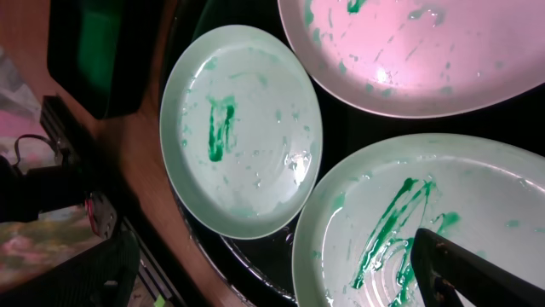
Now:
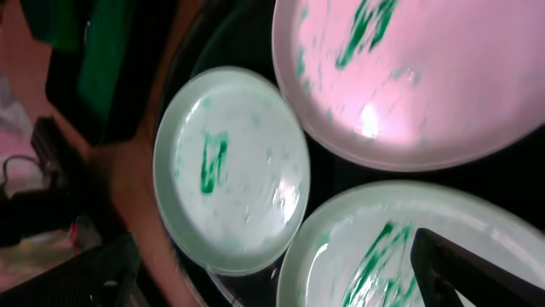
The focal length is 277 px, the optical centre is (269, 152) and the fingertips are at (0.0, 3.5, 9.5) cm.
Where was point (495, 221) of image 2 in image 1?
[529, 170]
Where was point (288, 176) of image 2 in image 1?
[299, 137]
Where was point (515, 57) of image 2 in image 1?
out of view
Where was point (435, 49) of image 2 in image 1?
out of view
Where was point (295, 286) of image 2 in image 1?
[310, 250]
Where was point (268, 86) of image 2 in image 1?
[275, 41]
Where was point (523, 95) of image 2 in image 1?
out of view
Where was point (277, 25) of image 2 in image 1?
out of view
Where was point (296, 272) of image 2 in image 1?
[311, 235]
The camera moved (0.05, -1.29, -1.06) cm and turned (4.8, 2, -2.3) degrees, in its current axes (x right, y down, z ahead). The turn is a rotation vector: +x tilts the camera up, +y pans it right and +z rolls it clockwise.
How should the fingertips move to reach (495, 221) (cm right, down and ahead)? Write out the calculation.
Match in image 1: (529, 170)
Lens distortion: small
Without the rotation = (529, 170) rotated by (-4.8, -2, 2.3) degrees = (513, 203)
Parallax in x = 513 - 495 = 18 px
Pixels from centre = 513 - 269 = 244 px
Depth = (focal length * move right - pixels from centre * move ahead) / parallax = (277 * 0.05 - 244 * (-1.06)) / 18 = (13.85 - (-258.64)) / 18 = 272.49 / 18 = 15.1 cm
Right of the camera = (x - centre x) * depth / focal length = (495 - 269) * 15.1 / 277 = 12.3 cm
Down from the camera = (y - centre y) * depth / focal length = (221 - 152) * 15.1 / 277 = 3.8 cm
Offset = (right, down, depth) - fingertips = (12.3, 3.8, 15.1) - (0.0, 3.5, 9.5) = (12.3, 0.3, 5.6) cm
Between the fingers? no
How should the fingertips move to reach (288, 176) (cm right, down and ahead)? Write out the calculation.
Match in image 1: (299, 137)
Lens distortion: small
Without the rotation = (299, 137) rotated by (-4.8, -2, 2.3) degrees = (289, 161)
Parallax in y = 161 - 176 = -15 px
Pixels from centre = 161 - 152 = 9 px
Depth = (focal length * move down - pixels from centre * move ahead) / parallax = (277 * (-1.29) - 9 * (-1.06)) / (-15) = (-357.33 - (-9.54)) / (-15) = -347.79 / (-15) = 23.2 cm
Right of the camera = (x - centre x) * depth / focal length = (288 - 269) * 23.2 / 277 = 1.6 cm
Down from the camera = (y - centre y) * depth / focal length = (176 - 152) * 23.2 / 277 = 2.0 cm
Offset = (right, down, depth) - fingertips = (1.6, 2.0, 23.2) - (0.0, 3.5, 9.5) = (1.6, -1.5, 13.7) cm
Between the fingers? no
